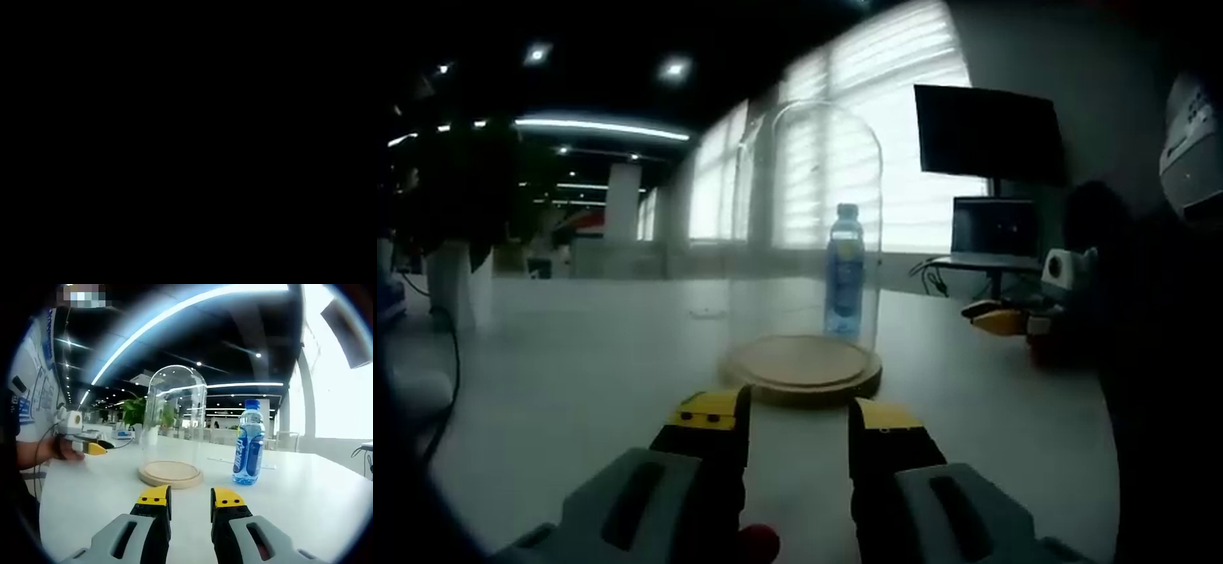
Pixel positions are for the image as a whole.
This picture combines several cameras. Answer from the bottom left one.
Looking through the camera, the surface at column 197, row 481 is about 0.26m away.
Measured in 3D, the distance from the blue Mizone bottle seen at column 248, row 450 to the surface at column 111, row 364 is 4.37m.
Of the blue Mizone bottle seen at column 248, row 450 and the surface at column 244, row 371, the more remote from the camera is the surface at column 244, row 371.
The surface at column 242, row 383 lies at roughly 3.66m from the camera.
The actual distance between the surface at column 242, row 383 and the surface at column 175, row 357 is close to 2.28m.
The distance from the camera to the surface at column 175, row 357 is 2.96m.
Relative to the camera, the surface at column 227, row 346 sits at a depth of 2.34m.
The estimated depth of the surface at column 159, row 347 from the camera is 2.54m.
